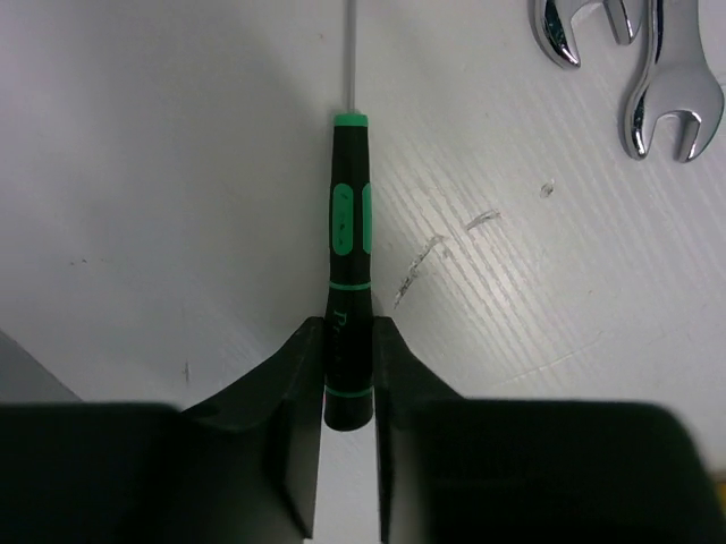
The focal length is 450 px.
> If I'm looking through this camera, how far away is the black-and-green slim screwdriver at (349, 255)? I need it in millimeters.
133 millimeters
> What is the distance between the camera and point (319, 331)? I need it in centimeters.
12.8 centimeters
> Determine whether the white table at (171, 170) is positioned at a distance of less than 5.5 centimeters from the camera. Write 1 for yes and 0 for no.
0
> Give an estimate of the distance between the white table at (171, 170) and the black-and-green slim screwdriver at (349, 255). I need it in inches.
2.3 inches
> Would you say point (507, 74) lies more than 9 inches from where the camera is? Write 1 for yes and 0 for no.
0
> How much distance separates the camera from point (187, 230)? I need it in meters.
0.135 meters
